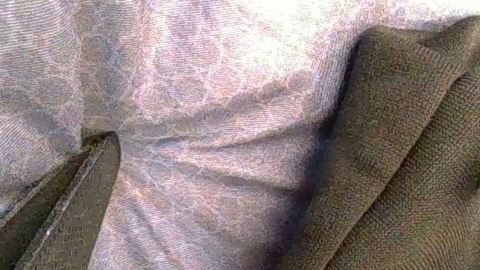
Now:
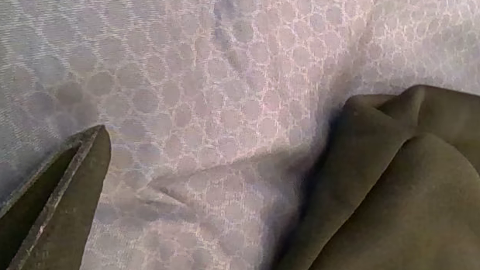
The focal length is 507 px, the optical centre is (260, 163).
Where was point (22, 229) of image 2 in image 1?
on the gripper
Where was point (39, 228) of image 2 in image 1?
on the gripper
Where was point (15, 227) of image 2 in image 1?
on the gripper
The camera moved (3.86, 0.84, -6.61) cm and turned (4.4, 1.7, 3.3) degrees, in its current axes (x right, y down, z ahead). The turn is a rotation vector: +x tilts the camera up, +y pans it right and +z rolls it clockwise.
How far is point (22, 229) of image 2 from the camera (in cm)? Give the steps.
Match in image 1: it moves with the camera, so can't triangulate
Estimated depth ≈ 9.1 cm
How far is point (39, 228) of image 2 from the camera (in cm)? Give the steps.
Match in image 1: it moves with the camera, so can't triangulate
Estimated depth ≈ 8.6 cm
